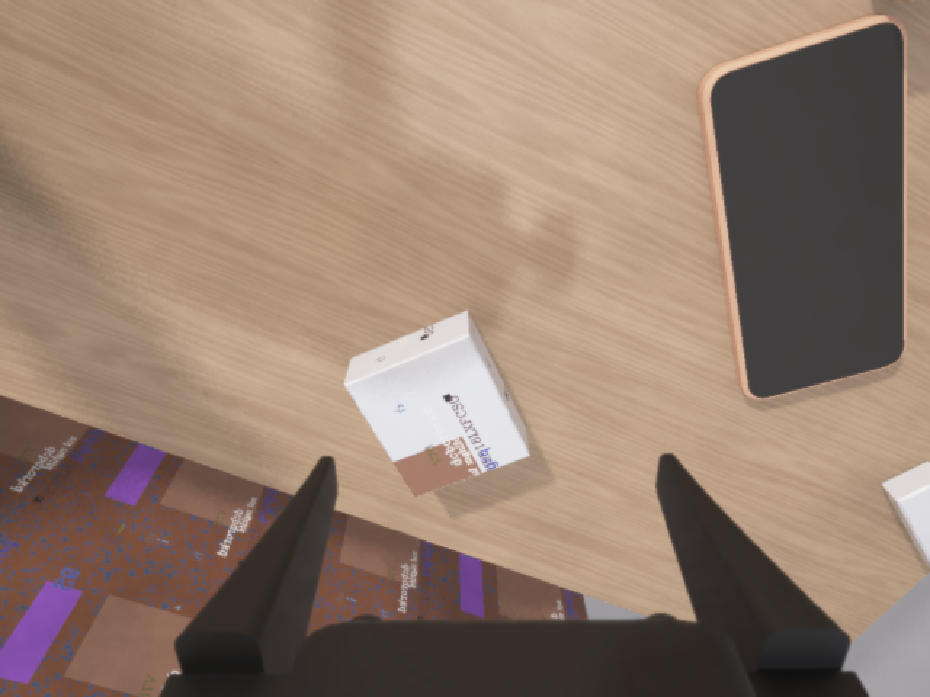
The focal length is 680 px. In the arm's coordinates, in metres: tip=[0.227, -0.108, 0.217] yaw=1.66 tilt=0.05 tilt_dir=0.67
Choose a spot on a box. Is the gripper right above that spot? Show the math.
Box: at (438, 405)
Going straight down, the gripper lands at: (473, 236)
Error right in the picture ≈ -0.017 m
Error up in the picture ≈ -0.063 m
Picture right, in the arm's axes = (cos(yaw), sin(yaw)) = (cos(1.66), sin(1.66)) = (-0.089, 0.996)
Picture up, in the arm's axes = (-sin(yaw), cos(yaw)) = (-0.996, -0.089)
Move = error right × picture right + error up × picture up = -0.017 × (-0.089, 0.996) + (-0.063) × (-0.996, -0.089) = (0.064, -0.011) m
Target = tip + move = (0.227, -0.108) + (0.064, -0.011) = (0.291, -0.119) m
Distance to move = √(0.064² + (-0.011)²) = 0.065 m
Lined up (within 0.02 m)? 0.065 ≥ 0.02, so no
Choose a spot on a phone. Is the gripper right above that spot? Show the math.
Phone: at (811, 204)
Going straight down, the gripper lands at: (473, 236)
Error right in the picture ≈ 0.126 m
Error up in the picture ≈ 0.012 m
Picture right, in the arm's axes = (cos(yaw), sin(yaw)) = (cos(1.66), sin(1.66)) = (-0.089, 0.996)
Picture up, in the arm's axes = (-sin(yaw), cos(yaw)) = (-0.996, -0.089)
Move = error right × picture right + error up × picture up = 0.126 × (-0.089, 0.996) + 0.012 × (-0.996, -0.089) = (-0.023, 0.124) m
Target = tip + move = (0.227, -0.108) + (-0.023, 0.124) = (0.204, 0.016) m
Distance to move = √((-0.023)² + 0.124²) = 0.126 m
Lined up (within 0.02 m)? 0.126 ≥ 0.02, so no
